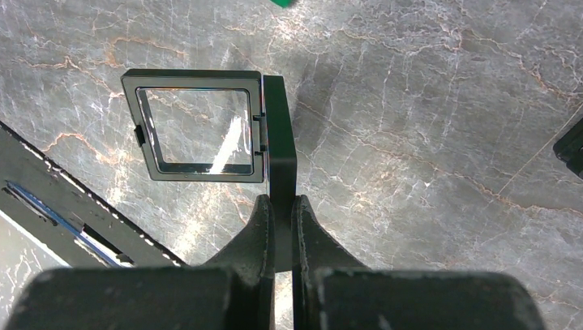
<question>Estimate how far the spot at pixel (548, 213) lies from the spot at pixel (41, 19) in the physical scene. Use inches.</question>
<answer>About 14.5 inches apart.</answer>
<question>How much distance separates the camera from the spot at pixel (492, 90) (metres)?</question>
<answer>Roughly 0.176 metres.</answer>
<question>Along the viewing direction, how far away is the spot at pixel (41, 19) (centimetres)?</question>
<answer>It's about 26.7 centimetres away.</answer>
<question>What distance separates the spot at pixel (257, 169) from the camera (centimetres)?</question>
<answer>It's about 20.5 centimetres away.</answer>
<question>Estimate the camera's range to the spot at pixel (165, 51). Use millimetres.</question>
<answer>It's 237 millimetres away.</answer>
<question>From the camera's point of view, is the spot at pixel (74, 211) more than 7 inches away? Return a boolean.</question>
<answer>true</answer>
